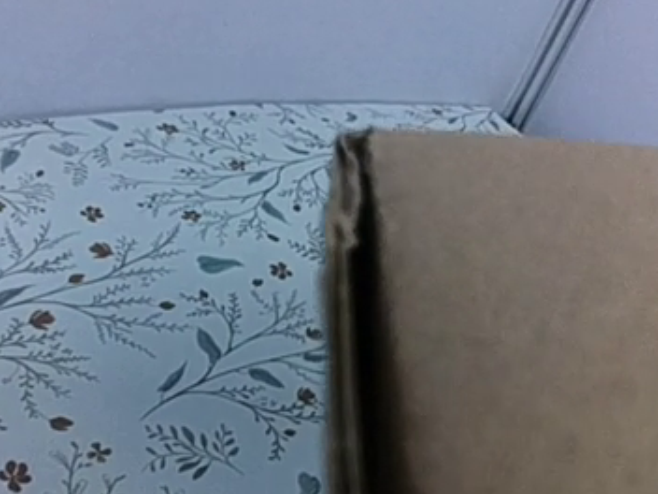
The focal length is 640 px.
Order the spot at (x=62, y=32) and the spot at (x=337, y=17) by distance to the camera: which is closest? Tell me briefly.
The spot at (x=62, y=32) is closer to the camera.

What's the length of the vector from the spot at (x=337, y=17) to the spot at (x=318, y=485)? Tell me briefly.
Just about 18.8 in.

Where along the depth axis is the spot at (x=36, y=478), counting from the camera? Tell me briefly.
Its depth is about 10.8 in.

